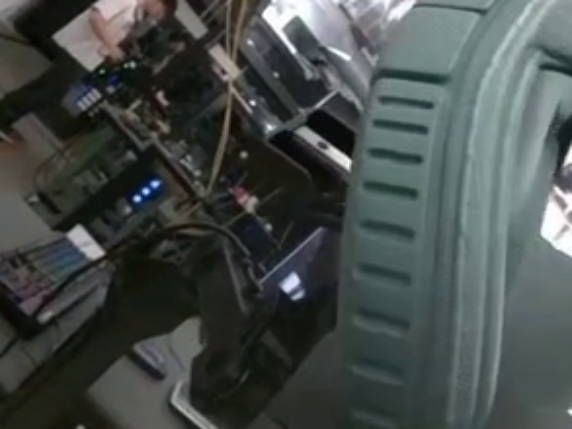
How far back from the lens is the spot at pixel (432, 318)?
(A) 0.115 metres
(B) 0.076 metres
B
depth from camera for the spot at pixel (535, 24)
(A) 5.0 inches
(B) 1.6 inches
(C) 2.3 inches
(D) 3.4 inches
D
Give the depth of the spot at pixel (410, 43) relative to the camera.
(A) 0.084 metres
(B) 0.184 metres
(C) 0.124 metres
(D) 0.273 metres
A
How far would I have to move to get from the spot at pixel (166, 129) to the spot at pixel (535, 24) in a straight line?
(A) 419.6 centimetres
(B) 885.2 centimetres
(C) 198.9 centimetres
A
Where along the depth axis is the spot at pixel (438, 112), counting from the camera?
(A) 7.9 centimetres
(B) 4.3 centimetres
A
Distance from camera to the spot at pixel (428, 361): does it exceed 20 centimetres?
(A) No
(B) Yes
A
